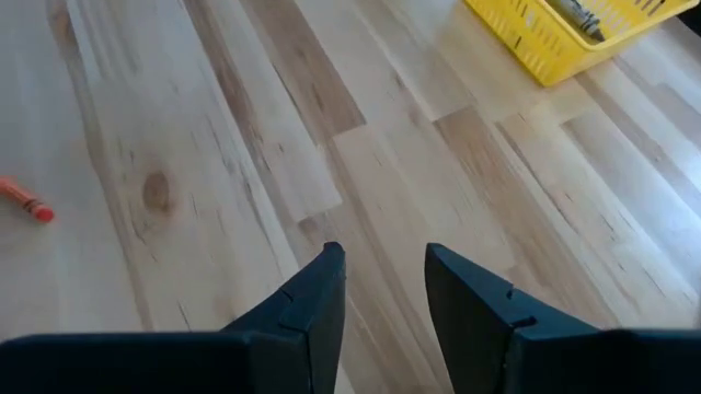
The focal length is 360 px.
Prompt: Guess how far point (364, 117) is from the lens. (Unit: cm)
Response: 26.7 centimeters

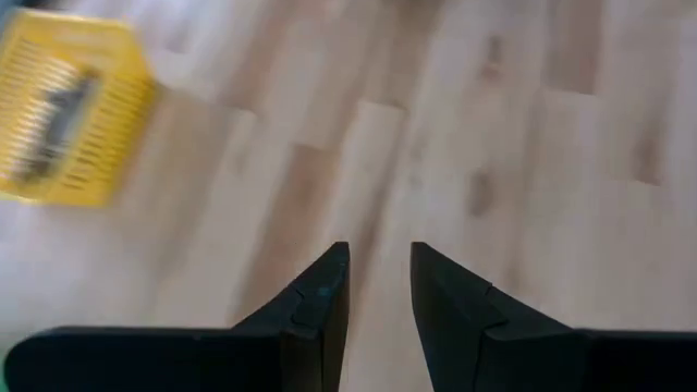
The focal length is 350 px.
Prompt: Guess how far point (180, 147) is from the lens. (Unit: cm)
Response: 30.0 centimeters

